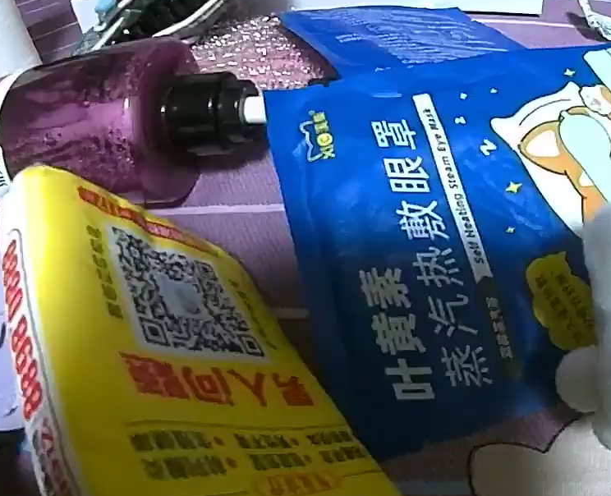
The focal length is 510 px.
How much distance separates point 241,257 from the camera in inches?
6.13

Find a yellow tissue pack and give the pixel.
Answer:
[208,431]

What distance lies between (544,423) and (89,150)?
0.151 m

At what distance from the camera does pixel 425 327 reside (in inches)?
4.42

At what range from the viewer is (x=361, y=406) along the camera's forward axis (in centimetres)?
11.0

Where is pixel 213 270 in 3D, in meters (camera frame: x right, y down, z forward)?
(-0.023, 0.005, 0.123)

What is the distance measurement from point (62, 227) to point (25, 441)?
0.087 meters

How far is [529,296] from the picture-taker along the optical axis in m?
0.111

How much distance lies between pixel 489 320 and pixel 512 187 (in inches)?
1.41

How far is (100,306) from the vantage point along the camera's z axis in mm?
82

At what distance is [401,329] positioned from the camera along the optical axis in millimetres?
113

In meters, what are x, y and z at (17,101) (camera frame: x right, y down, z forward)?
(-0.105, -0.051, 0.153)

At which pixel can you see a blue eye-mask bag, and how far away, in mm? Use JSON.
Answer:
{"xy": [437, 224], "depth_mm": 119}

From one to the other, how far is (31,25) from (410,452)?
47.5cm

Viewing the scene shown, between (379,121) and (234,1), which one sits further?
(234,1)

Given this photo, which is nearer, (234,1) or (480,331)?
(480,331)

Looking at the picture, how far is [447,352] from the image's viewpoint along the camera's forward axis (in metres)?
0.110

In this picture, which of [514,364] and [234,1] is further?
[234,1]

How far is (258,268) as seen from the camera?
0.497 feet
